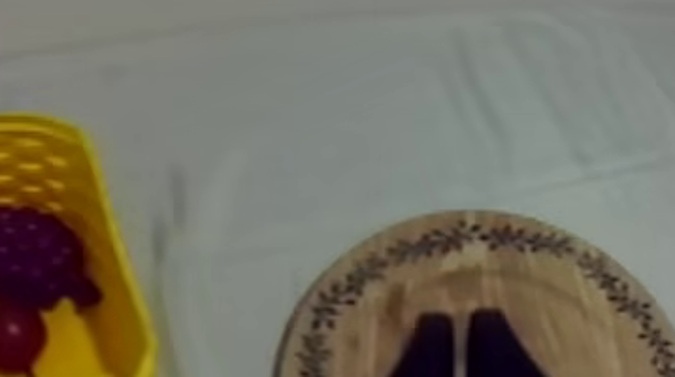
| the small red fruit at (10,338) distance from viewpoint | 46.1cm |
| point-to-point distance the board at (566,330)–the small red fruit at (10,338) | 41.1cm |
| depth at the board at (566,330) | 54.2cm |
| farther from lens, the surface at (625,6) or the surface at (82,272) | the surface at (625,6) |
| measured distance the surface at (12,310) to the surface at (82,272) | 6.0cm |
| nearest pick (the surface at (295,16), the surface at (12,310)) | the surface at (12,310) |
